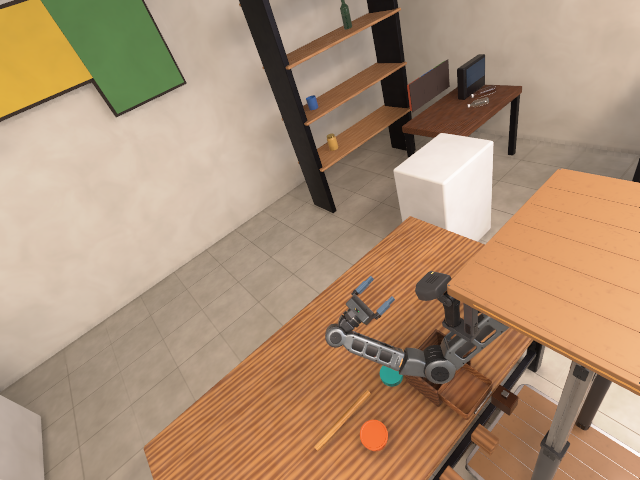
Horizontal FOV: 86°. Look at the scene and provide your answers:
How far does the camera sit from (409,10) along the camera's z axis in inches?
156.16

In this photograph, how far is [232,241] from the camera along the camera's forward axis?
4005 millimetres

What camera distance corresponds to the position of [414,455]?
122.6 cm

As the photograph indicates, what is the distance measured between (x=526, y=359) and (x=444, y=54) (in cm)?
350.9

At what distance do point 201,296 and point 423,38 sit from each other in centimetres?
386.3

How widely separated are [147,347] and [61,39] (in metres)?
2.56

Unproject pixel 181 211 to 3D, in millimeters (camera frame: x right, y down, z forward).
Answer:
(-1500, -309, 3698)

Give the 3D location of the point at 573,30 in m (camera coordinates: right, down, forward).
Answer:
(2.194, -1.814, 2.956)

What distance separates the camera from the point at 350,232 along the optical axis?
11.491ft

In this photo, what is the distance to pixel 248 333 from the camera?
289.6cm

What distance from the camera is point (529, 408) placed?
1785 millimetres

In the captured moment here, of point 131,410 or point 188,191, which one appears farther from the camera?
point 188,191

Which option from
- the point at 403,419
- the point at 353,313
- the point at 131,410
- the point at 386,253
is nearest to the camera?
the point at 353,313

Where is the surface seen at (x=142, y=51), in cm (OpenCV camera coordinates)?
(-148.7, -157.9, 286.1)

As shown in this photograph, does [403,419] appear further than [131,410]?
No

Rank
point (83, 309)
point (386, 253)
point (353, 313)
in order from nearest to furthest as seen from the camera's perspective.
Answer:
point (353, 313) < point (386, 253) < point (83, 309)

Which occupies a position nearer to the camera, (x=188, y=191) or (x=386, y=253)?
(x=386, y=253)

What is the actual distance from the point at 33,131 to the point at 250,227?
213.2 centimetres

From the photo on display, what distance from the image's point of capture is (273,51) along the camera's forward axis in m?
2.84

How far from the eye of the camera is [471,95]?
10.852ft

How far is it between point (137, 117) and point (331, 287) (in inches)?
99.46

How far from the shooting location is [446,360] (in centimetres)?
110.7

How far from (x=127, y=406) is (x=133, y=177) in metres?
2.02
